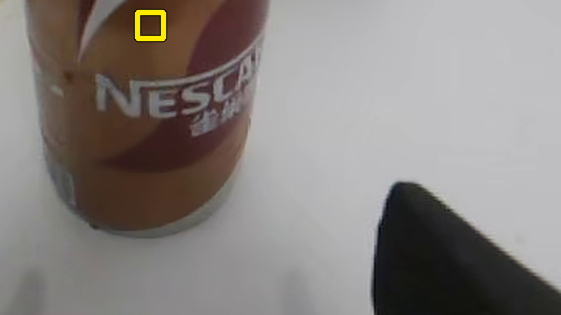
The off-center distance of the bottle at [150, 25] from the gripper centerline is 0.2 inches to the left.
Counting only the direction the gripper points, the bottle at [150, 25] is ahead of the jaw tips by 1.6 inches.
